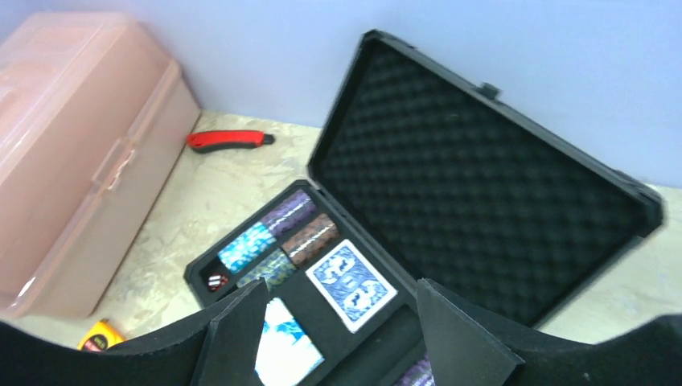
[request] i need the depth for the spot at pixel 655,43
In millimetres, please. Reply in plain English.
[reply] The camera is separated from the spot at pixel 655,43 by 325 mm.
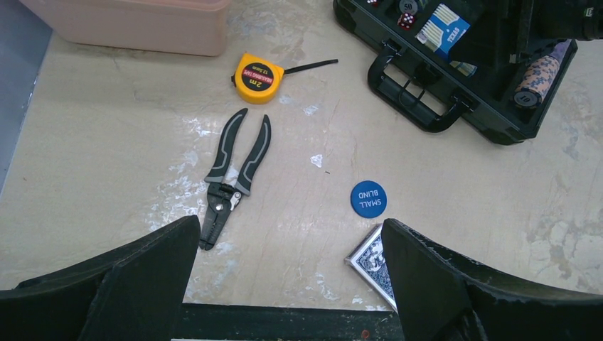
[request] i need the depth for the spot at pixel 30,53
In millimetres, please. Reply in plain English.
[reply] The camera is separated from the spot at pixel 30,53 by 363 mm.
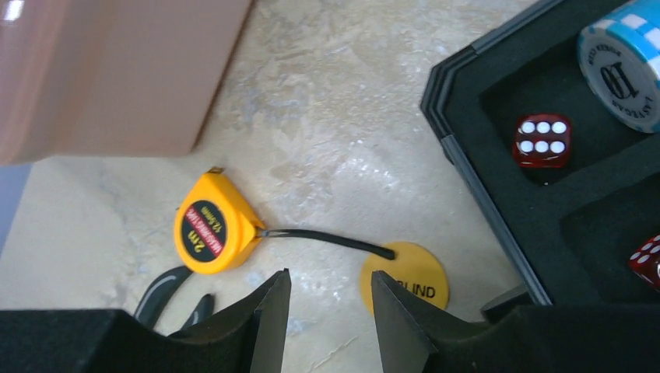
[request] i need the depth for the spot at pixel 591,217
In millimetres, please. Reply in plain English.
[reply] The camera is separated from the spot at pixel 591,217 by 123 mm.
